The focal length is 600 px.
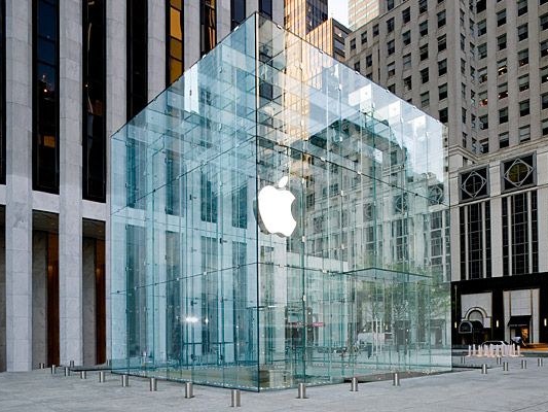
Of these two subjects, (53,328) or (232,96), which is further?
(53,328)

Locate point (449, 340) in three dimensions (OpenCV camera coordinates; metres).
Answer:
(7.11, 5.43, 24.05)

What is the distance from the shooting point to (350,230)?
20765mm

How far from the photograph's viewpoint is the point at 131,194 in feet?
83.1

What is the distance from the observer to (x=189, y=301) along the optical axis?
20710 millimetres

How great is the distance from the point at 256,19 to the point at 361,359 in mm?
11584

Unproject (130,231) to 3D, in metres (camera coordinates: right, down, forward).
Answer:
(-6.03, 1.06, 25.26)

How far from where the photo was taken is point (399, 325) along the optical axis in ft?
72.7

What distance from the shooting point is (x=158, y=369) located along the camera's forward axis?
22278mm

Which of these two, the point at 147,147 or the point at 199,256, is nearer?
the point at 199,256

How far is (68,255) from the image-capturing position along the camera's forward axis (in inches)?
1279

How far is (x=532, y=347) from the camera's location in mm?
53368

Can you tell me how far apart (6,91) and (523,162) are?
50435 mm

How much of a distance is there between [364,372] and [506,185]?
49.0m

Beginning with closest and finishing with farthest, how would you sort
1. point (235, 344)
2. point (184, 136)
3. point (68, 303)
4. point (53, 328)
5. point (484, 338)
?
point (235, 344), point (184, 136), point (68, 303), point (53, 328), point (484, 338)

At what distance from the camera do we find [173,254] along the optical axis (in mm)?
22154

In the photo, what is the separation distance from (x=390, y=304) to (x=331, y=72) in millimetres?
8620

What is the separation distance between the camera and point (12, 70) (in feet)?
103

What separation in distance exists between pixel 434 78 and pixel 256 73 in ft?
211

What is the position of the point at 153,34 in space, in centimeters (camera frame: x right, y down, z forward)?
(-762, -1085, 3819)

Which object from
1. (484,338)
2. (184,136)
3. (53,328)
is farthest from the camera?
(484,338)

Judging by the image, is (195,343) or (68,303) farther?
(68,303)

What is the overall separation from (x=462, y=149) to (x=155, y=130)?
5503cm
